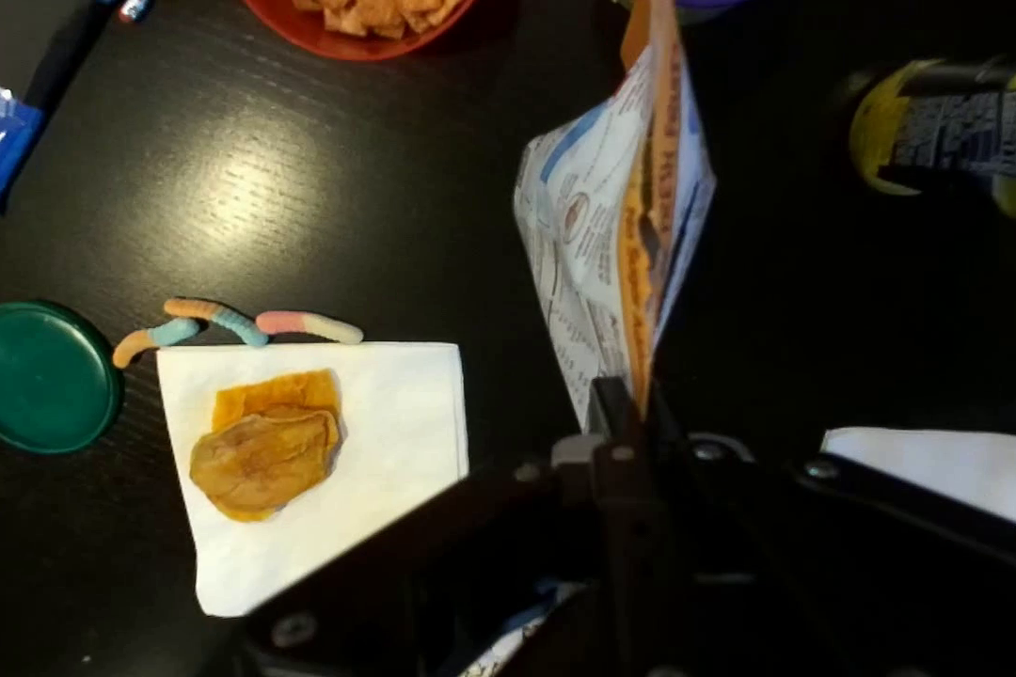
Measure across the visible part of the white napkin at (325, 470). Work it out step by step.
True size ≈ 16.6 cm
Endpoints: (181, 483), (467, 459)
Size in pixels = sqrt((467 - 181)^2 + (483 - 459)^2) = 287 px
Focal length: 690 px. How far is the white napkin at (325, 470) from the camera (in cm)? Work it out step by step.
Depth = focal length * true size / size in pixels = 690 * 16.6 / 287 = 39.9 cm
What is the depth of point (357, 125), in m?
0.335
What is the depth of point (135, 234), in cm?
35.6
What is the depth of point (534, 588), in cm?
12.3
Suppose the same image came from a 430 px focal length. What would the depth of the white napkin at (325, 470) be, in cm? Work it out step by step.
Depth = focal length * true size / size in pixels = 430 * 16.6 / 287 = 24.9 cm
